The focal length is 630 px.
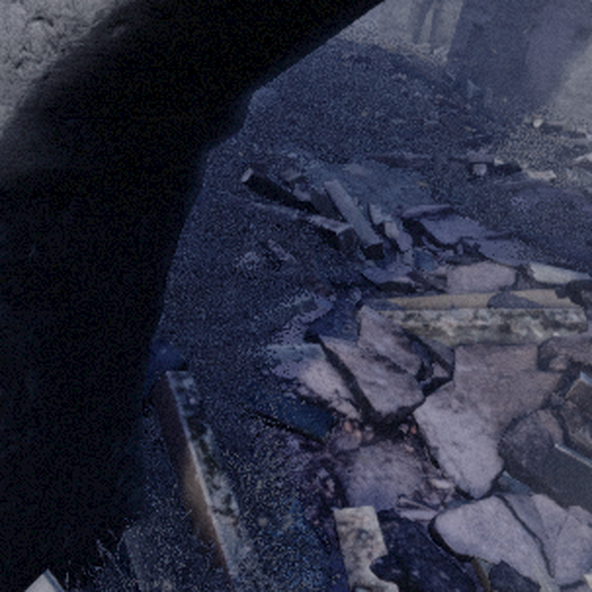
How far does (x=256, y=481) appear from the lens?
3493mm

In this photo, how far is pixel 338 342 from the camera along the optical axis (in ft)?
15.2

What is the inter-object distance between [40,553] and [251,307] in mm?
2506

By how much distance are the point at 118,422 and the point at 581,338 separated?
11.8ft

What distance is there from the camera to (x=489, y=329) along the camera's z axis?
16.1 feet

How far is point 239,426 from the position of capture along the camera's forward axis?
12.4ft

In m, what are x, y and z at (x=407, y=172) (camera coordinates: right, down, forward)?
(1.74, -1.93, 9.33)

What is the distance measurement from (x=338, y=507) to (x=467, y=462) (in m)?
0.91

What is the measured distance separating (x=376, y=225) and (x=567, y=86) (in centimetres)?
1292

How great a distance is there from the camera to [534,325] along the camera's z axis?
4828 mm

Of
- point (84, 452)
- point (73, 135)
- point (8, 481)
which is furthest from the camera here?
point (84, 452)

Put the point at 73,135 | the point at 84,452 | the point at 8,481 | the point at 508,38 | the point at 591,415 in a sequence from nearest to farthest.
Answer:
1. the point at 73,135
2. the point at 8,481
3. the point at 84,452
4. the point at 591,415
5. the point at 508,38

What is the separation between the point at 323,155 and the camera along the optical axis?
8926mm

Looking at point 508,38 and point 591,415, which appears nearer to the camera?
point 591,415

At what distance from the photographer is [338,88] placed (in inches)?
488

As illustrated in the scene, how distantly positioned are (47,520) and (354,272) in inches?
147

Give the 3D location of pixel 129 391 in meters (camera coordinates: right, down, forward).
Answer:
(-0.60, 0.32, 2.50)

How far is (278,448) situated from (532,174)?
23.0 feet

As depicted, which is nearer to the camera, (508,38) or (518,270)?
(518,270)

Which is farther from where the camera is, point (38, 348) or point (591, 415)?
point (591, 415)

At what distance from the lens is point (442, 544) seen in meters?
3.54

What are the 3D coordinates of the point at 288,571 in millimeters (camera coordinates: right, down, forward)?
(-13, 1230, 3256)

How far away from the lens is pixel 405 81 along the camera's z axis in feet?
48.8
